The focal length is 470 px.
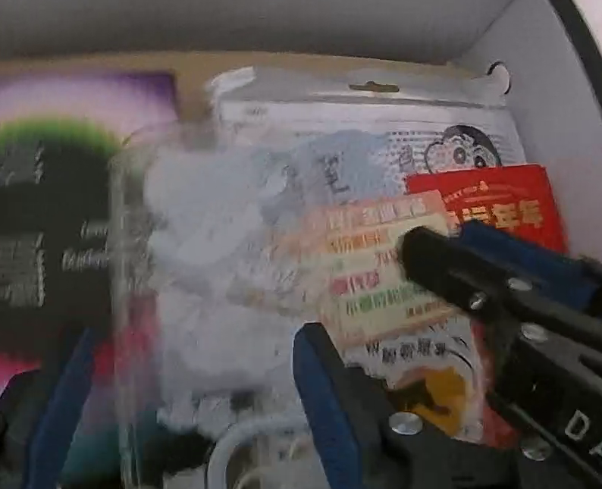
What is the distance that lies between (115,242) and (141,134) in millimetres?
41

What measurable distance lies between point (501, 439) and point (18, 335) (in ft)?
0.617

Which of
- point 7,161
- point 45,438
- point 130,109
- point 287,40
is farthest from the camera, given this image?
point 287,40

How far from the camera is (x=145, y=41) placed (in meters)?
0.201

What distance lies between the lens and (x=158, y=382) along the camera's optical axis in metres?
0.138

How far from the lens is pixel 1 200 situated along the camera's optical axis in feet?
0.433

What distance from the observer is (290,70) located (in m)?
0.194

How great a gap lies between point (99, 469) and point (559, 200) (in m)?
0.221

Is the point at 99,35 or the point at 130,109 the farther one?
the point at 99,35

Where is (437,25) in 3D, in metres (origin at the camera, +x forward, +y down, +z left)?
(0.229, -0.116, -0.080)

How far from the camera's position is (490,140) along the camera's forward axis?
0.704 ft

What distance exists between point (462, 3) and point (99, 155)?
0.646ft

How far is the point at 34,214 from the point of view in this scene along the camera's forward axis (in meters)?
0.135

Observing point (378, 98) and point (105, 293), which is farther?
point (378, 98)

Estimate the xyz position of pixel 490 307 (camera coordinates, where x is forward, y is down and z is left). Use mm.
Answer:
(110, 16, -48)

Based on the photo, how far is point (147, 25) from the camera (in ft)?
0.633

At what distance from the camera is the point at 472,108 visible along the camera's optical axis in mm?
219
